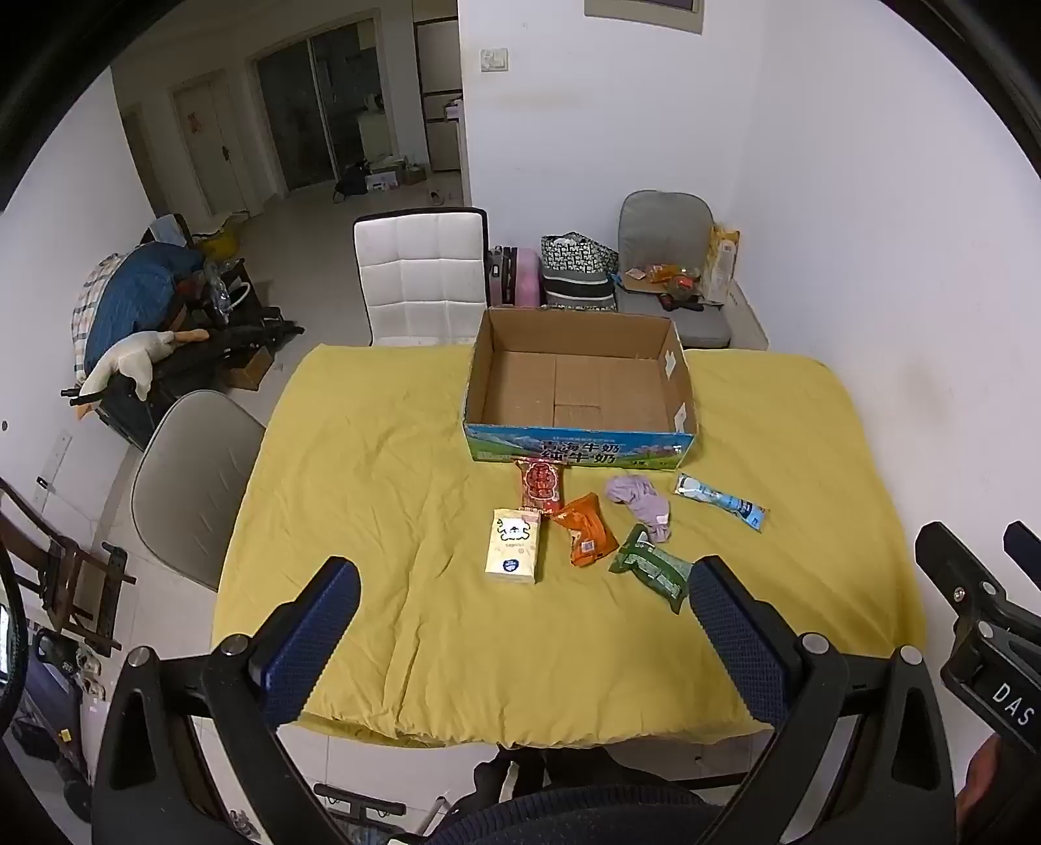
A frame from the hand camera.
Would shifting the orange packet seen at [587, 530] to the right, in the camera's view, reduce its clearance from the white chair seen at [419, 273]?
No.
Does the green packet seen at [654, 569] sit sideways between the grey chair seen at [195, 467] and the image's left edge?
No.
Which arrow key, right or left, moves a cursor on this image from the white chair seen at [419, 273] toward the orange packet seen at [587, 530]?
Right.
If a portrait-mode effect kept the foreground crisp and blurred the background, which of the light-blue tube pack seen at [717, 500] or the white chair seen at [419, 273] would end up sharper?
The light-blue tube pack.
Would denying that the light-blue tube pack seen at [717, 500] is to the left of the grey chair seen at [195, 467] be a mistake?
No.
